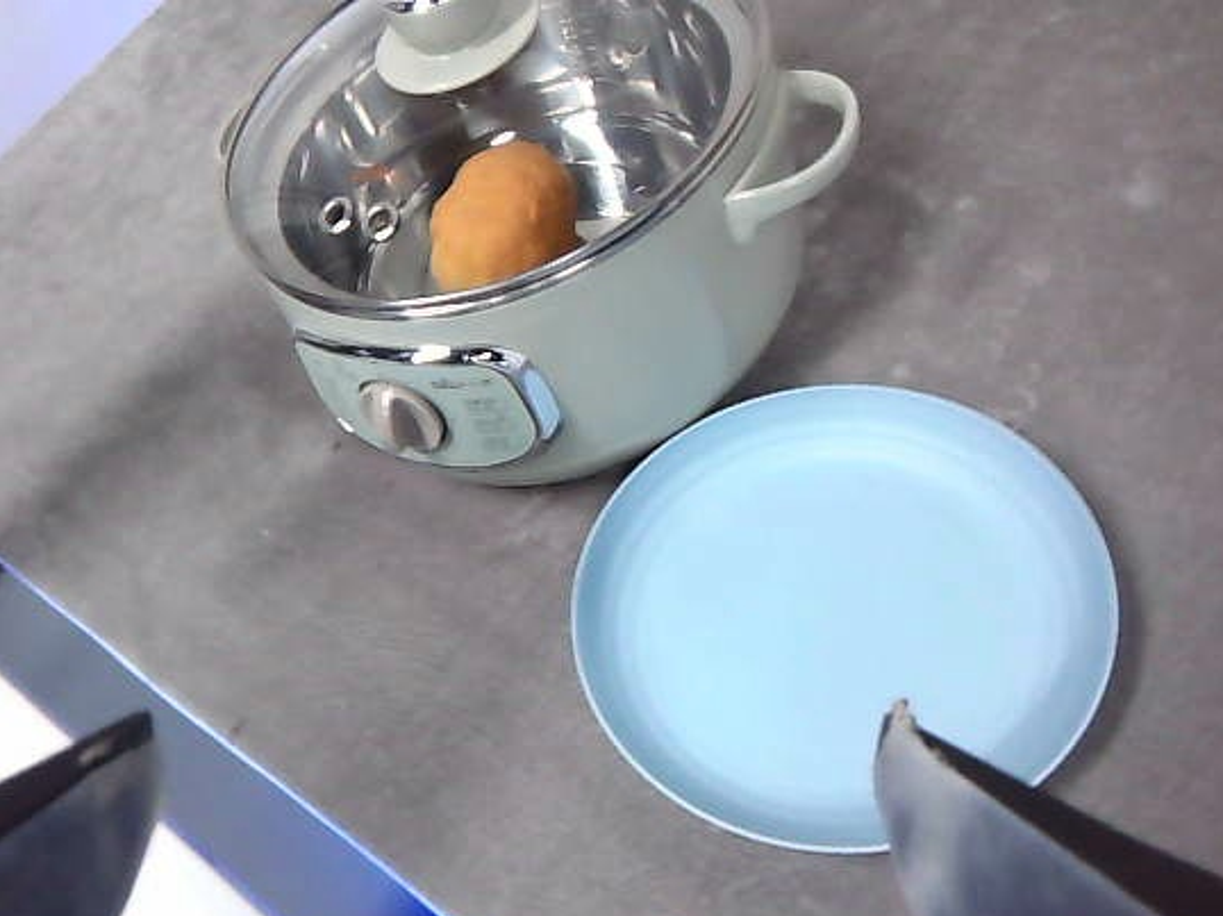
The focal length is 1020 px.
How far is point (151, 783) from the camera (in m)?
0.125
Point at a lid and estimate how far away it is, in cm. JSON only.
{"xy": [633, 89], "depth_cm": 48.7}
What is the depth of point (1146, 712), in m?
0.363
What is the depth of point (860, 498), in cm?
43.3
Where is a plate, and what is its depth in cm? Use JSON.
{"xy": [826, 555], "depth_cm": 42.4}
